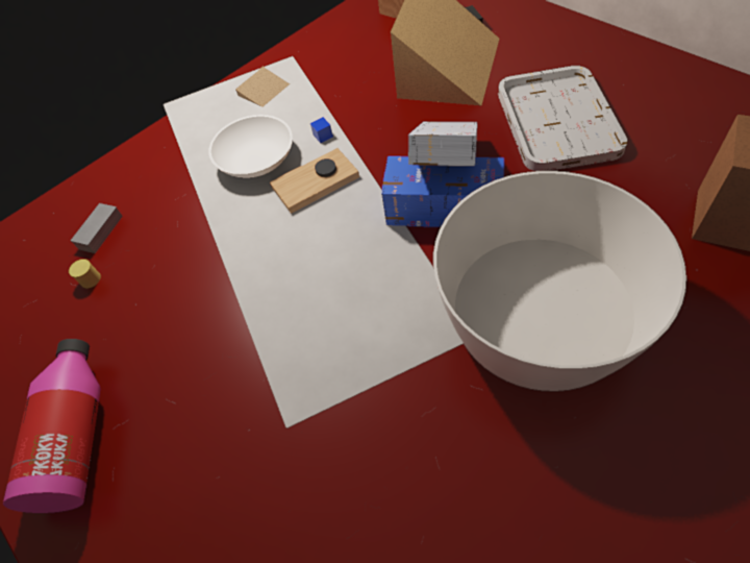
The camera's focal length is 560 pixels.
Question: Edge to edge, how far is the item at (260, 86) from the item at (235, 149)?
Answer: 61 millimeters

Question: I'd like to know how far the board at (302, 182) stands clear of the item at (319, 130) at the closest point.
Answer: 34 millimeters

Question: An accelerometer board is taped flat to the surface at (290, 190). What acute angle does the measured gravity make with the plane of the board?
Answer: 90 deg

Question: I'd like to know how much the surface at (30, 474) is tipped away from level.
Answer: 6 deg

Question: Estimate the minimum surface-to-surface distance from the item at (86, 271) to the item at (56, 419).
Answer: 100 millimeters

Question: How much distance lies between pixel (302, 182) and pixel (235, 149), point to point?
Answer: 129 millimeters

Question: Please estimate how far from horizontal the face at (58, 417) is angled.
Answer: 32 deg

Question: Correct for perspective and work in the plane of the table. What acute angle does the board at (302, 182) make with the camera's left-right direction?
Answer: 32 deg

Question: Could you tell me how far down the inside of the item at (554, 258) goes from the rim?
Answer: 87 millimeters

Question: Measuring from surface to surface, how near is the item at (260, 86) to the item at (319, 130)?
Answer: 107 millimeters

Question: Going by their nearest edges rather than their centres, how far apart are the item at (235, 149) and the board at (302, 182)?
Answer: 13 millimeters

